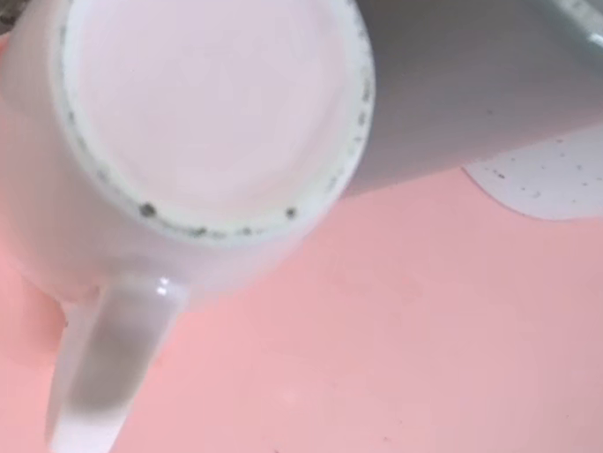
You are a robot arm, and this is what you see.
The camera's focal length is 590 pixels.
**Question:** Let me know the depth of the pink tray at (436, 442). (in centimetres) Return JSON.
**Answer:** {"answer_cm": 23}

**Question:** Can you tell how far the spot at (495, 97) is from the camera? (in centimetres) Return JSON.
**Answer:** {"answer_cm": 13}

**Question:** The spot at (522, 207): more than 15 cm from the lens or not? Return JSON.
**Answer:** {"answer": true}

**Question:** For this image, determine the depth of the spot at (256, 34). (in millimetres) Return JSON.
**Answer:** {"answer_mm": 94}

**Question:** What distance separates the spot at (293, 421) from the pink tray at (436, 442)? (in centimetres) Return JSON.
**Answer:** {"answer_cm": 5}

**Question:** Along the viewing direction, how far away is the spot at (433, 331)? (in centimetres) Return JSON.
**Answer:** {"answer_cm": 23}

